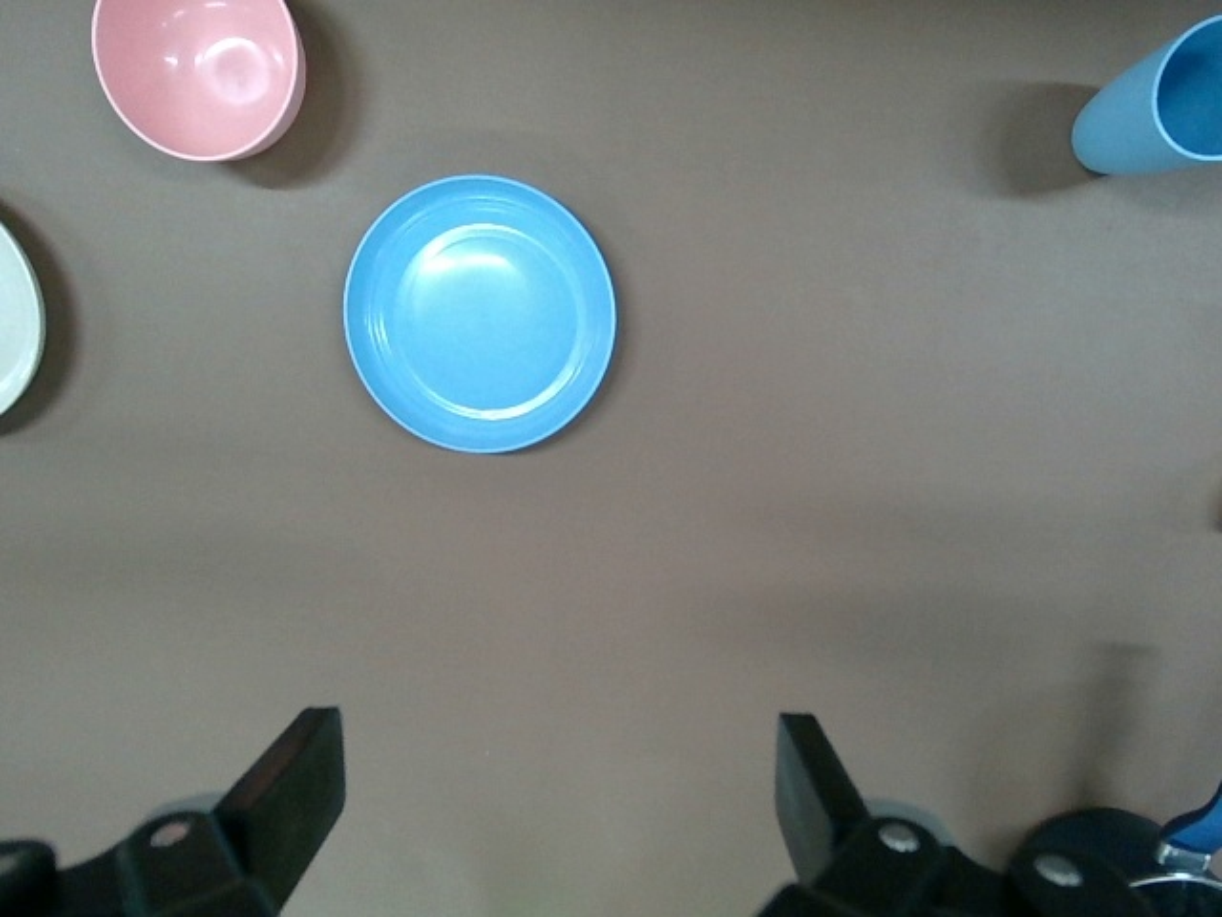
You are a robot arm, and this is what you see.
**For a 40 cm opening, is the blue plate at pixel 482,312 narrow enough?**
yes

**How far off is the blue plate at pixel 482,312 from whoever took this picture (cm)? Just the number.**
55.2

